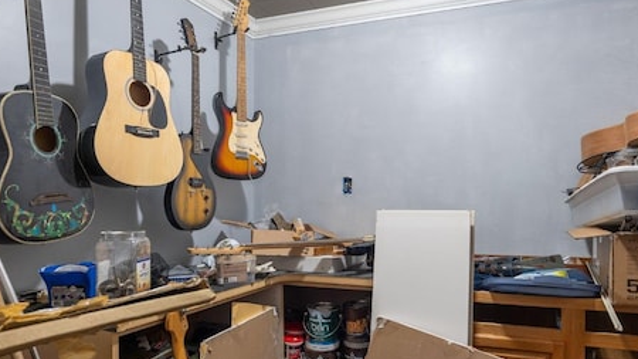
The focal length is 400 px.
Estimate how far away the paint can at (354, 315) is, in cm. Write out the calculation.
Edges: (356, 299), (356, 336)
Actual span: about 17.4 cm
Span in pixels = 336 - 299 = 37 px
Distance from the camera = focal length * actual span / span in pixels = 400 * 17.4 / 37 = 188.1 cm
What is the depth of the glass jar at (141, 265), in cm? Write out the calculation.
Edges: (140, 231), (143, 291)
Actual span: about 21.1 cm
Span in pixels = sqrt((143 - 140)^2 + (291 - 231)^2) = 60 px
Distance from the camera = focal length * actual span / span in pixels = 400 * 21.1 / 60 = 140.7 cm
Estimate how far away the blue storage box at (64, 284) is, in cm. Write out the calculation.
Edges: (39, 274), (96, 274)
Actual span: about 16.7 cm
Span in pixels = 96 - 39 = 57 px
Distance from the camera = focal length * actual span / span in pixels = 400 * 16.7 / 57 = 117.2 cm
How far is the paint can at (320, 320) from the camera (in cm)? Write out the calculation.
Edges: (322, 301), (322, 344)
Actual span: about 20.5 cm
Span in pixels = 344 - 301 = 43 px
Distance from the camera = focal length * actual span / span in pixels = 400 * 20.5 / 43 = 190.7 cm
